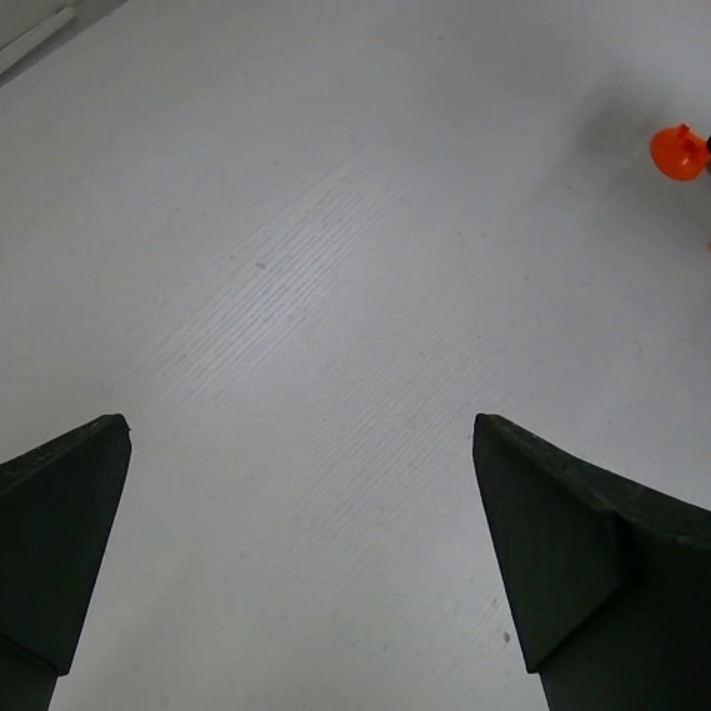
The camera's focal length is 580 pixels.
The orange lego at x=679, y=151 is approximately 4.7 centimetres in width.
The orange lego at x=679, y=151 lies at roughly 45.1 centimetres from the camera.
